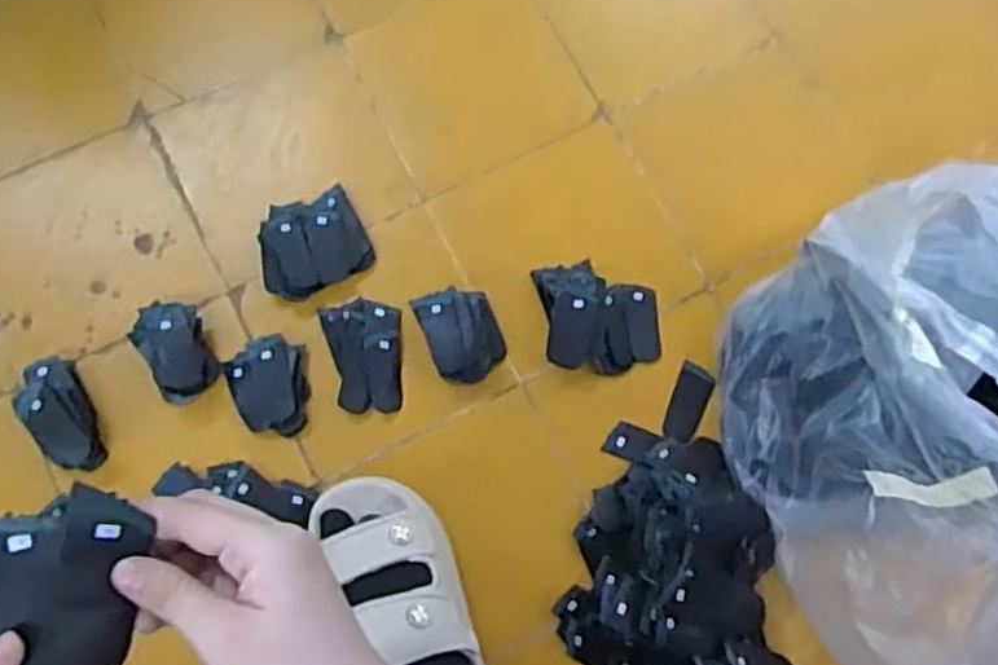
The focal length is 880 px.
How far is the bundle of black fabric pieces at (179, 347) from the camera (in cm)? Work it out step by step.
Endpoints: (151, 304), (204, 393)
True span ≈ 9.2 cm
Apparent span = √((204 − 151)² + (393 − 304)²) = 104 px
Distance from the camera = focal length × true span / apparent span = 880 × 9.2 / 104 = 77.8 cm
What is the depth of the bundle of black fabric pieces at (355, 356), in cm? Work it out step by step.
Endpoints: (360, 298), (360, 415)
True span ≈ 10.5 cm
Apparent span = 415 − 298 = 117 px
Distance from the camera = focal length × true span / apparent span = 880 × 10.5 / 117 = 79.0 cm
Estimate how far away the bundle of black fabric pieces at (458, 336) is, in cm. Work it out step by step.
Endpoints: (442, 290), (481, 383)
True span ≈ 9.2 cm
Apparent span = √((481 − 442)² + (383 − 290)²) = 101 px
Distance from the camera = focal length × true span / apparent span = 880 × 9.2 / 101 = 80.2 cm
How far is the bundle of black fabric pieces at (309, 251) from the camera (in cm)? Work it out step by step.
Endpoints: (263, 282), (368, 233)
True span ≈ 10.9 cm
Apparent span = √((368 − 263)² + (282 − 233)²) = 116 px
Distance from the camera = focal length × true span / apparent span = 880 × 10.9 / 116 = 82.7 cm
